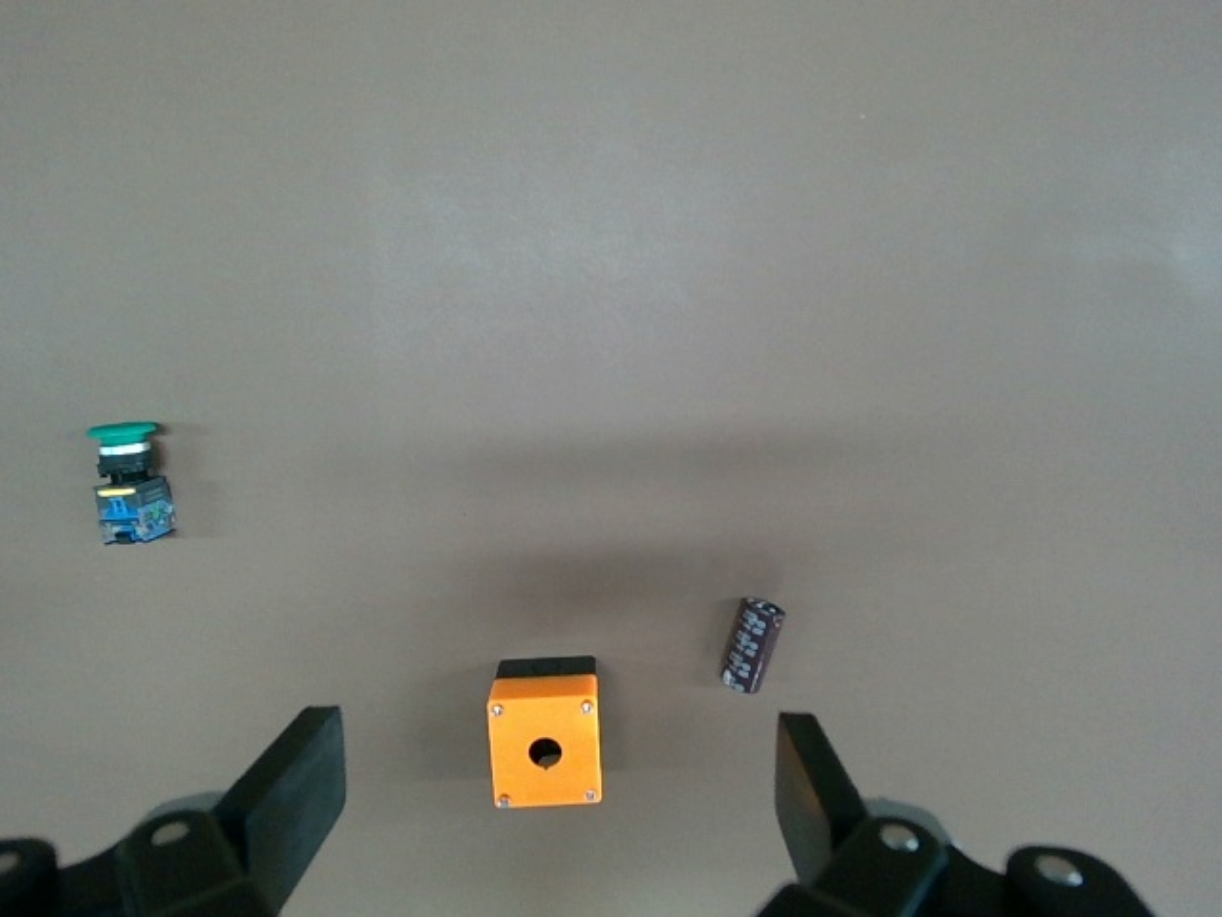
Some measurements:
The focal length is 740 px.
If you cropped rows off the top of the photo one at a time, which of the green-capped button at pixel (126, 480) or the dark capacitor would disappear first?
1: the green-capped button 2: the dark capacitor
1
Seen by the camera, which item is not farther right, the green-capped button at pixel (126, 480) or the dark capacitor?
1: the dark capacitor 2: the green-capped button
2
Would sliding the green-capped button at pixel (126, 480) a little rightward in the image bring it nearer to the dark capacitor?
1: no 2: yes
2
